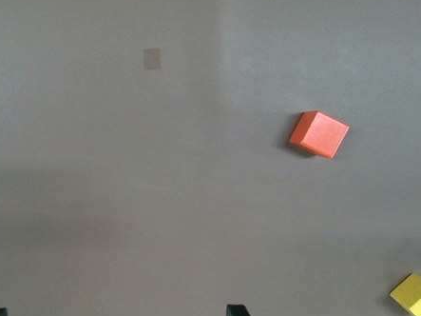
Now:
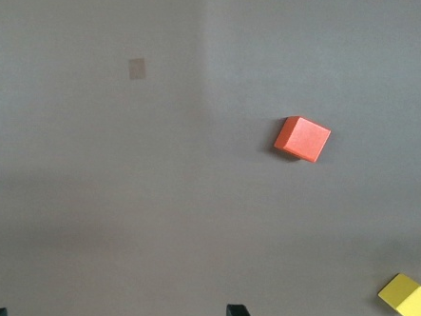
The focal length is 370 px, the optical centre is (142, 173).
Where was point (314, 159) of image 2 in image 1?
[330, 155]
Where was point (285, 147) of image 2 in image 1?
[302, 142]
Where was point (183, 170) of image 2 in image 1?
[196, 164]
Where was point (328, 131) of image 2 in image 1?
[346, 127]
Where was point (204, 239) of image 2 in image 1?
[216, 234]
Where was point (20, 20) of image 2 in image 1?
[33, 6]
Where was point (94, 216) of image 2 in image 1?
[104, 209]
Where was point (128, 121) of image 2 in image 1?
[142, 112]
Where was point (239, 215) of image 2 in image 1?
[252, 211]
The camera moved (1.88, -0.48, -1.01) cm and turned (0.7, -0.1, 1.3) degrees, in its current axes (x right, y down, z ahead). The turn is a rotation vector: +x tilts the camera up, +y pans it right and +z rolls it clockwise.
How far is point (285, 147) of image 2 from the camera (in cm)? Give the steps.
In image 1: (302, 142)
Lens distortion: small
Without the rotation = (302, 142) rotated by (-0.7, 0.1, -1.3) degrees = (302, 143)
Disparity in x = 302 − 285 = 17 px
Pixels from centre = 302 − 142 = 160 px
Depth = (focal length × move right − pixels from centre × move ahead) ÷ disparity = (370 × 1.88 − 160 × (-1.01)) ÷ 17 = (695.6 − (-161.6)) ÷ 17 = 857.2 ÷ 17 = 50.4 cm
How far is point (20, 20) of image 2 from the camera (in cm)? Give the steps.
In image 1: (33, 6)
Lens distortion: small
Without the rotation = (33, 6) rotated by (-0.7, 0.1, -1.3) degrees = (31, 14)
Disparity in x = 31 − 20 = 11 px
Pixels from centre = 31 − 142 = -111 px
Depth = (focal length × move right − pixels from centre × move ahead) ÷ disparity = (370 × 1.88 − (-111) × (-1.01)) ÷ 11 = (695.6 − 112.11) ÷ 11 = 583.49 ÷ 11 = 53.0 cm
